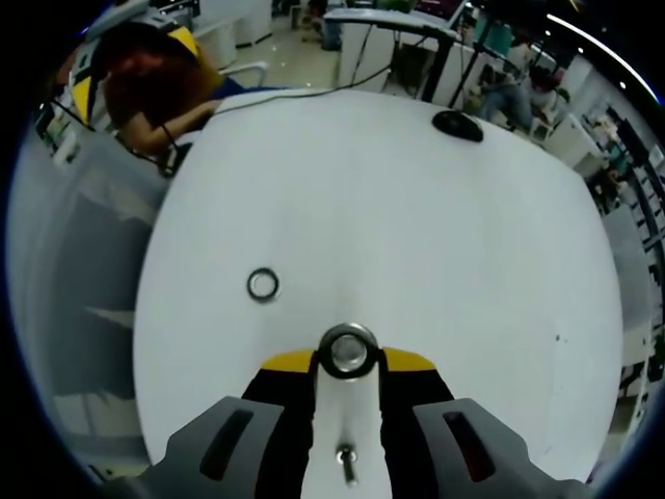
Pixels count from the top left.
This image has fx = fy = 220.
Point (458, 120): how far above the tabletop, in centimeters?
It's 2.8 cm up.
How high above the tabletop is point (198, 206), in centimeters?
It's 0.0 cm up.
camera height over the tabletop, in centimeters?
The camera is at 20.5 cm.
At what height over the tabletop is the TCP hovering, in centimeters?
The drop is 6.6 cm.
